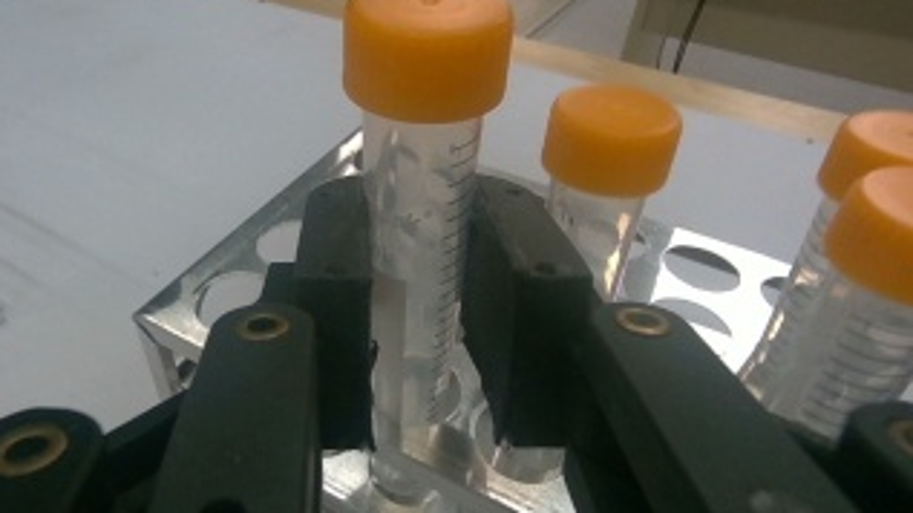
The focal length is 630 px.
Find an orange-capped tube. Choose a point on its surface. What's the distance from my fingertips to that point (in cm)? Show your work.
Where the fingertips would meet: at (420, 284), depth ≈ 11.2 cm
Orange-capped tube: at (614, 125), depth ≈ 9.7 cm
Forward = object depth − fingertip depth = 9.7 − 11.2 = -1.5 cm
Right of the fingertips ≈ 2.9 cm
Down from the fingertips ≈ -2.6 cm
Straight-line distance = √(forward² + right² + down²) = √((-1.5)² + 2.9² + (-2.6)²) = 4.2 cm
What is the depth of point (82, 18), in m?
0.464
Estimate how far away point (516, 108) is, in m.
0.378
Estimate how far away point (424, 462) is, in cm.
10.5
